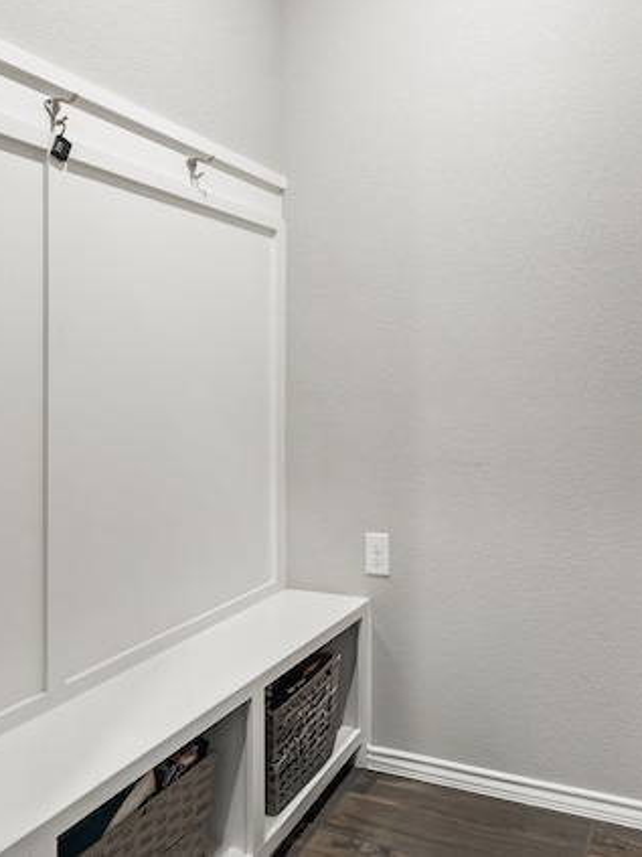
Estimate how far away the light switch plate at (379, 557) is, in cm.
203.1
